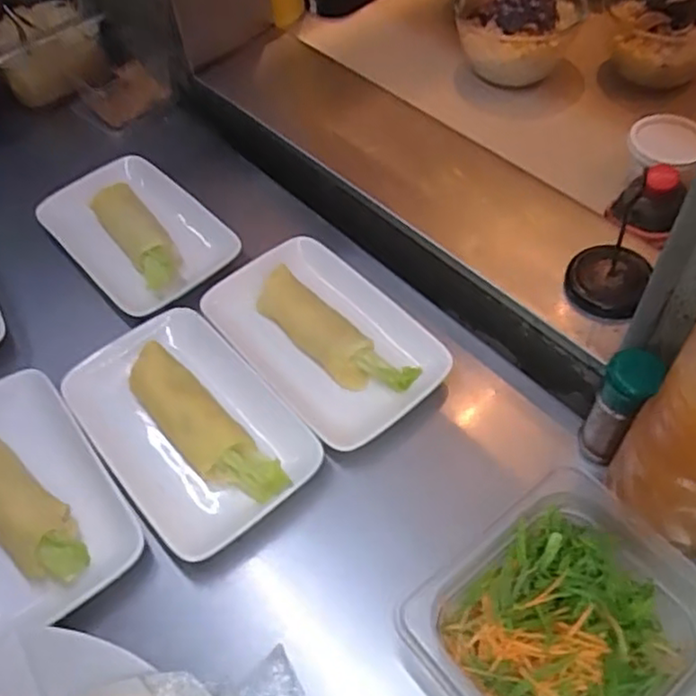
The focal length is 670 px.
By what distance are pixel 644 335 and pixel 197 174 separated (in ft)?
1.915

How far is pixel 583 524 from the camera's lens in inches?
18.61

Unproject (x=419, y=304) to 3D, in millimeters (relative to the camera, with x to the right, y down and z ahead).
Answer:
(69, -42, 641)

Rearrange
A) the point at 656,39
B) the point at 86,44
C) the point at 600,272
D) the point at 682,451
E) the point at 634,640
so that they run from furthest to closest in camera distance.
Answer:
the point at 86,44
the point at 656,39
the point at 600,272
the point at 634,640
the point at 682,451

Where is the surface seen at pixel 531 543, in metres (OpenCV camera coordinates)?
(0.125, 0.133, 0.455)

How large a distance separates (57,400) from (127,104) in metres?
0.495

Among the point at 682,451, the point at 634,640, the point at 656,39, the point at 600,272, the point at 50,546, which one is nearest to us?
the point at 682,451

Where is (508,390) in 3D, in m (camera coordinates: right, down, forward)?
(0.140, 0.037, 0.582)

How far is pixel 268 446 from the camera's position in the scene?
0.541 m

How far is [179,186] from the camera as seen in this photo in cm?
72.7

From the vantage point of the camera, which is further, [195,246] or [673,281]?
[195,246]

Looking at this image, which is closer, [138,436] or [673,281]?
[673,281]

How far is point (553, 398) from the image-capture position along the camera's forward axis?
58.1 cm

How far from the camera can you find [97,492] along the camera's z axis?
21.33 inches

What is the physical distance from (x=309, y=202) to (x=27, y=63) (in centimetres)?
42.2

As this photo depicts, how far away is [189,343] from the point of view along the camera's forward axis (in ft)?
1.999

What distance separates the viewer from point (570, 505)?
466mm

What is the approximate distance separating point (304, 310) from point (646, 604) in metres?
0.355

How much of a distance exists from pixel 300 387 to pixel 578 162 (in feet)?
1.355

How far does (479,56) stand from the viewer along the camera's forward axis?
74.3 centimetres

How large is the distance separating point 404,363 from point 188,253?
0.934ft

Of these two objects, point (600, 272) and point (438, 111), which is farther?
point (438, 111)

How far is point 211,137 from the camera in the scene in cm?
81.6
